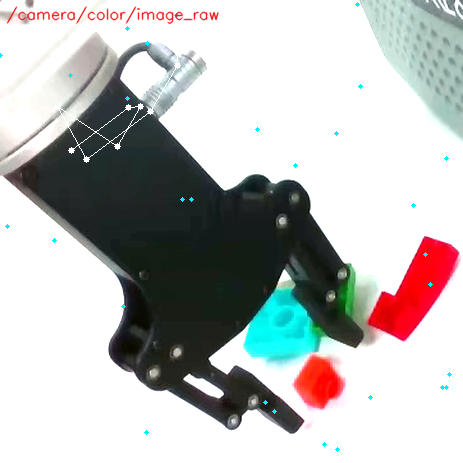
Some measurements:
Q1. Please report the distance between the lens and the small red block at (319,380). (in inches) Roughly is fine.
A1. ~12 inches

